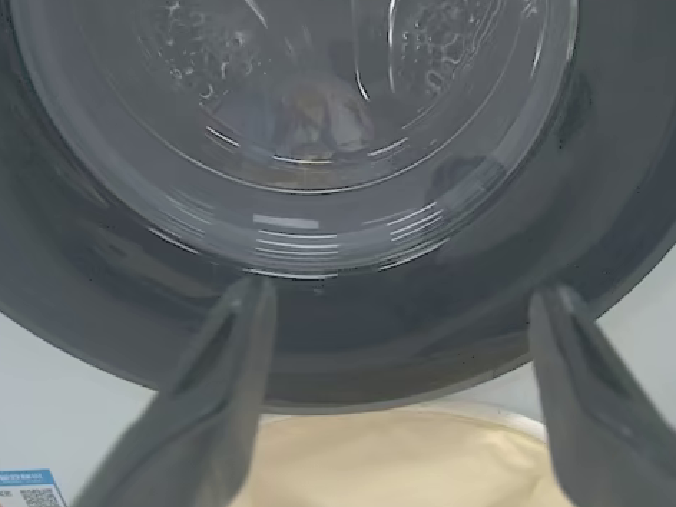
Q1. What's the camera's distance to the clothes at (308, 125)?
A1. 42.5 cm.

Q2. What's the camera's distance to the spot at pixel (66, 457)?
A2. 54.8 cm.

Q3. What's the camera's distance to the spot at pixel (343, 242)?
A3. 44.9 cm.

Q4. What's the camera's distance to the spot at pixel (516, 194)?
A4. 40.4 cm.

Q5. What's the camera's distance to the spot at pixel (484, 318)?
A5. 43.5 cm.

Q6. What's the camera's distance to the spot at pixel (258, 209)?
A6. 44.6 cm.

